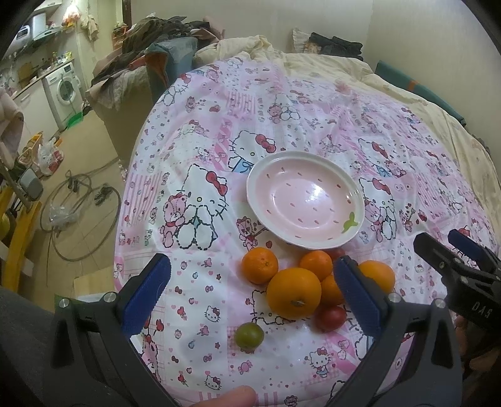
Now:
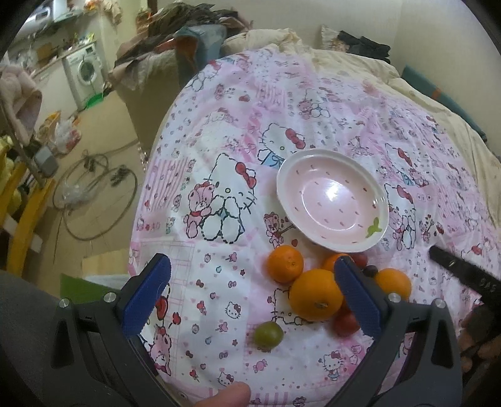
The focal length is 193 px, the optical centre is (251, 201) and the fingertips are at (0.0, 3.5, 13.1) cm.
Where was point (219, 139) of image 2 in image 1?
[190, 150]
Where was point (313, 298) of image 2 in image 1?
[290, 296]
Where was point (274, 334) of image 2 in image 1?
[254, 335]
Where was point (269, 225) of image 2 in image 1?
[241, 229]
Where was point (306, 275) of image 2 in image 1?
[282, 275]
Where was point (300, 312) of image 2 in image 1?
[280, 312]
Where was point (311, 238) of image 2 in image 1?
[284, 239]
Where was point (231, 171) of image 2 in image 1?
[202, 180]
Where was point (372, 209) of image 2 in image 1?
[347, 205]
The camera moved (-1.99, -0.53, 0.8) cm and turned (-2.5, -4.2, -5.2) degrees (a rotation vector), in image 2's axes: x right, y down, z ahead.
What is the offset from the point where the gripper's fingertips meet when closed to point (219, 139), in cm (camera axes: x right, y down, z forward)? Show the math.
Same point in image 1: (190, 150)
Lens distortion: small
Without the rotation = (190, 150) rotated by (2.5, 4.2, 5.2) degrees = (210, 137)
Disparity in x = 210 - 219 = -9 px, too small to triangulate
Estimated depth ≈ 31.2 cm
Right of the camera ≈ -5.4 cm
Down from the camera ≈ -10.5 cm
Offset = (right, down, depth) - fingertips = (-5.4, -10.5, 31.2) - (0.0, 3.5, 13.1) = (-5.4, -14.0, 18.1) cm
Would the fingertips close on that exact spot? no
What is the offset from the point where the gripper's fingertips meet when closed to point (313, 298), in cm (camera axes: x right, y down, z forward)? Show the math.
Same point in image 1: (290, 296)
Lens distortion: too large to triangulate
Estimated depth ≈ 16.9 cm
Right of the camera ≈ 6.2 cm
Down from the camera ≈ 9.7 cm
Offset = (right, down, depth) - fingertips = (6.2, 9.7, 16.9) - (0.0, 3.5, 13.1) = (6.2, 6.2, 3.8) cm
Would the fingertips close on that exact spot? no
